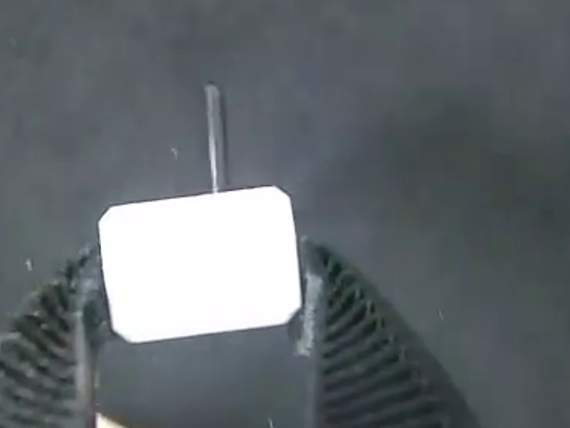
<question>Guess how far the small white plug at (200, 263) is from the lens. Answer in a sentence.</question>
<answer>The small white plug at (200, 263) sits 4.7 inches from the camera.</answer>
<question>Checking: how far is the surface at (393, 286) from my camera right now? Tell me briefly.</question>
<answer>The depth of the surface at (393, 286) is 10.2 inches.</answer>
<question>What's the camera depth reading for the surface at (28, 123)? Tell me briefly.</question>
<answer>The scene depth at the surface at (28, 123) is 9.0 inches.</answer>
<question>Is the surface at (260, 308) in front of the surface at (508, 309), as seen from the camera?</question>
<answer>yes</answer>
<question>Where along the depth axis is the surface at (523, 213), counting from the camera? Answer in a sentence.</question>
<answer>The surface at (523, 213) has a depth from the camera of 10.1 inches.</answer>
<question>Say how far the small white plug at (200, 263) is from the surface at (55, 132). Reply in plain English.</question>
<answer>Straight-line distance, the small white plug at (200, 263) to the surface at (55, 132): 5.2 inches.</answer>
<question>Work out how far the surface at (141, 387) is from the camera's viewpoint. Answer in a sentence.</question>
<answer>The distance from the camera to the surface at (141, 387) is 10.2 inches.</answer>
